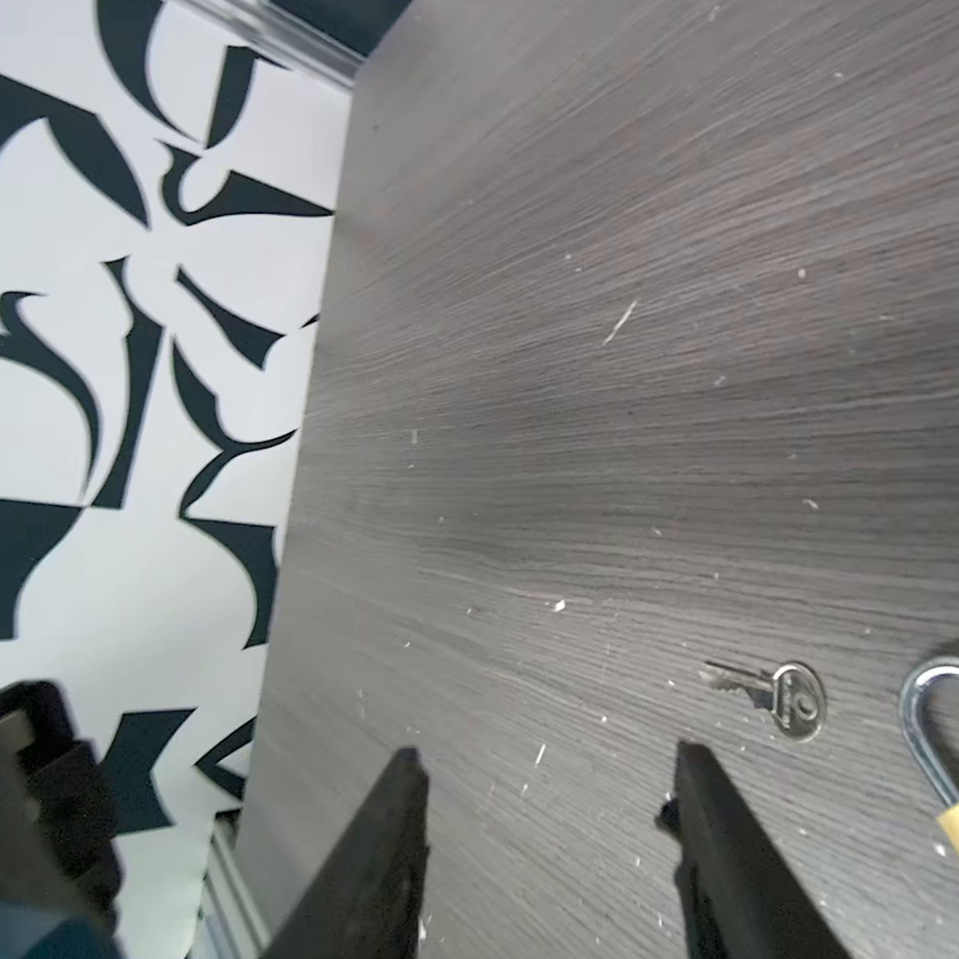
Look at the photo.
Question: With x increasing toward the image's left edge, which of the key at <787, 694> or the shackle at <941, 666> has the larger x?
Answer: the key

Question: For someone behind the camera facing the same way, is the shackle at <941, 666> on their left-hand side?
Answer: no

Question: Which of the gripper's sides, right or left, faces away from the key at <787, 694> from the wrist camera's view?
Answer: left

